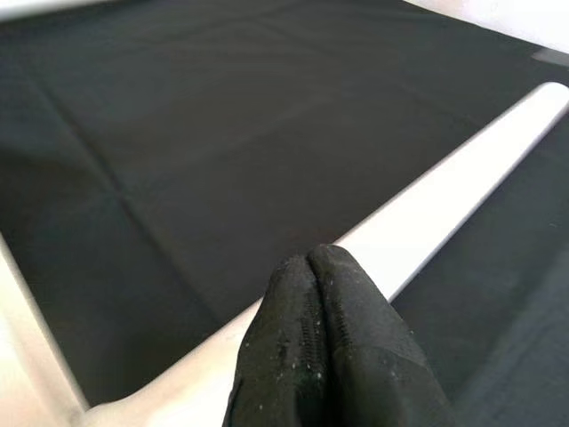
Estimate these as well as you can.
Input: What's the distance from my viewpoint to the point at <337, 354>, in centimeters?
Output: Somewhere near 6.2 cm.
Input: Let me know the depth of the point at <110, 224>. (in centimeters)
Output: Depth: 25.2 cm.
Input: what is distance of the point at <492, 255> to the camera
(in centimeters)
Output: 23.6 cm, roughly.
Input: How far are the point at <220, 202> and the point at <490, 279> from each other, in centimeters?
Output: Estimated: 18.8 cm.
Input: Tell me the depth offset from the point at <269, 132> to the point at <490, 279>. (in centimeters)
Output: Roughly -10.7 cm.
